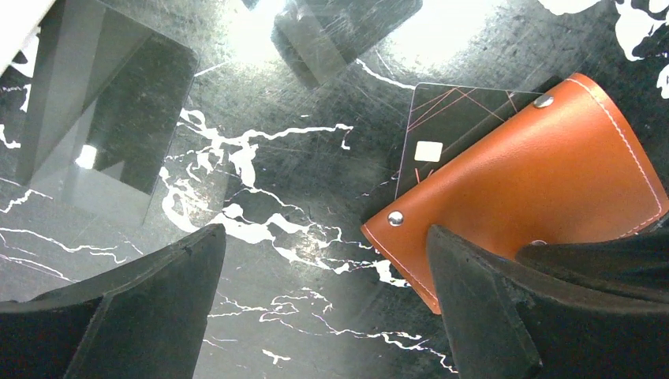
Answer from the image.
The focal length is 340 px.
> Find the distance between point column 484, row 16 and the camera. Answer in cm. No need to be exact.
13 cm
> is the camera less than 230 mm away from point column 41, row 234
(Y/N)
Y
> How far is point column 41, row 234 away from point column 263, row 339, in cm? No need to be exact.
12 cm
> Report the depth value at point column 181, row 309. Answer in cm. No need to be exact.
11 cm
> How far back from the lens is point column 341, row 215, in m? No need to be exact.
0.16 m
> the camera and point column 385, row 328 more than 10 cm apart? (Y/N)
Y
